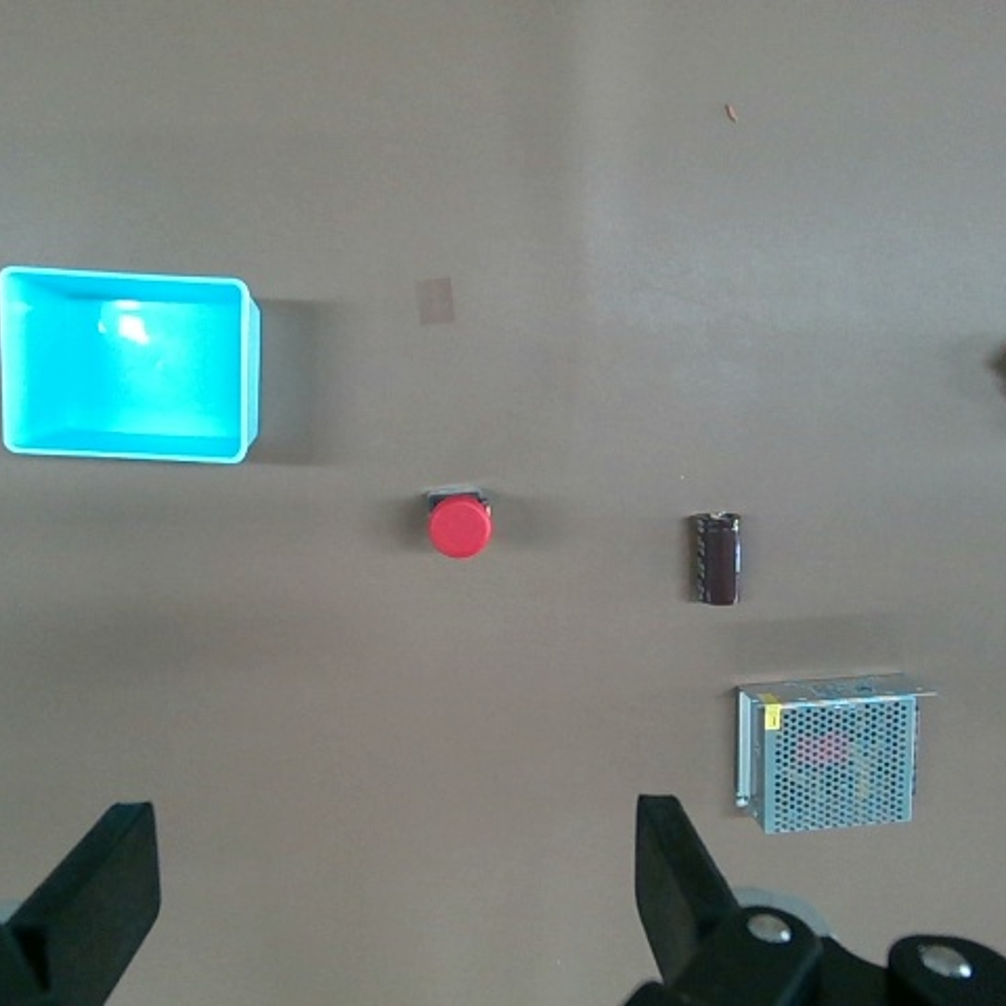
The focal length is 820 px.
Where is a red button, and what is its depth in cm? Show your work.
Location: (457, 522)
Endpoints: (428, 527), (491, 527)
Size in the image = 491 - 428 = 63 px
True size ≈ 3.8 cm
Distance = focal length · true size / size in the image = 820 · 3.8 / 63 = 49.5 cm
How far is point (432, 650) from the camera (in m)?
0.587
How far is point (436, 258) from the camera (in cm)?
54.4
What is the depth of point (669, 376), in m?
0.562
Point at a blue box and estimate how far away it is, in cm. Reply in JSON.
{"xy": [122, 365], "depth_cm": 54.7}
